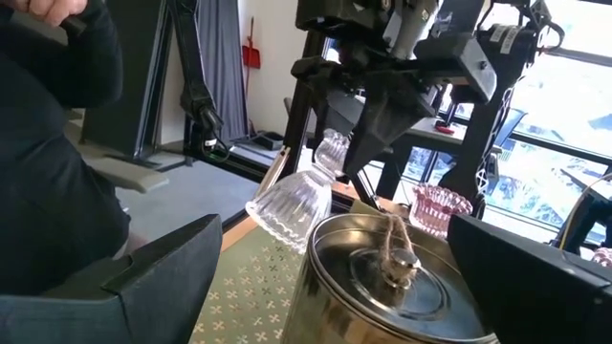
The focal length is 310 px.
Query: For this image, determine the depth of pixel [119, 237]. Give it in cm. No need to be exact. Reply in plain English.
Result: The depth of pixel [119, 237] is 63cm.
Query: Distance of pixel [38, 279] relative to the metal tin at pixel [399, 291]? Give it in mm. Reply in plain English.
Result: Going straight from the metal tin at pixel [399, 291] to pixel [38, 279] covers 609mm.
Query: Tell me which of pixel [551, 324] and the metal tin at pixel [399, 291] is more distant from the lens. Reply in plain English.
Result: Of the two, pixel [551, 324] and the metal tin at pixel [399, 291], the farther is the metal tin at pixel [399, 291].
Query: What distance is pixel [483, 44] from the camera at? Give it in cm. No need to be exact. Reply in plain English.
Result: The depth of pixel [483, 44] is 46cm.
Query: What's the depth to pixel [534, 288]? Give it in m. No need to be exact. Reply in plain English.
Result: Pixel [534, 288] is at a depth of 0.07m.
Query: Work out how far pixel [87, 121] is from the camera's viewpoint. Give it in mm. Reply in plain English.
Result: The z-distance from the camera to pixel [87, 121] is 2493mm.
